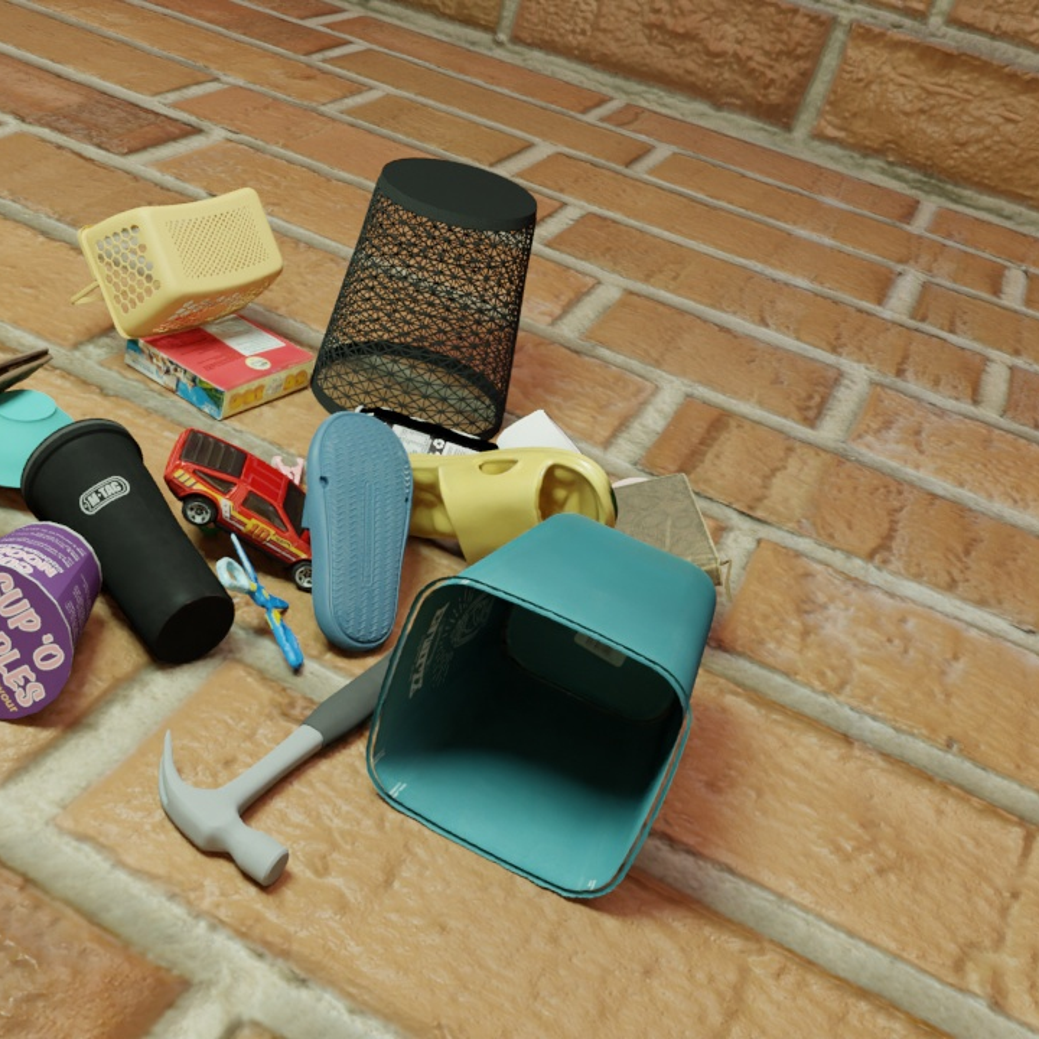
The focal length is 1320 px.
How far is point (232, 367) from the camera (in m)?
1.39
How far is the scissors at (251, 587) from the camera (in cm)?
104.4
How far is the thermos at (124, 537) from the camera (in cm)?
106.0
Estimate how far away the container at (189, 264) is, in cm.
139.5
